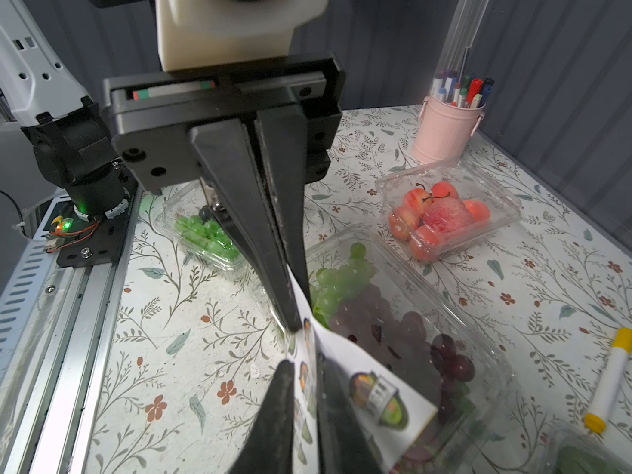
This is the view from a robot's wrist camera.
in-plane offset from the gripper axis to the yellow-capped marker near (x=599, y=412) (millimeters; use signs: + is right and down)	[274, 194]
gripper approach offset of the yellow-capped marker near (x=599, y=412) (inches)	4.2
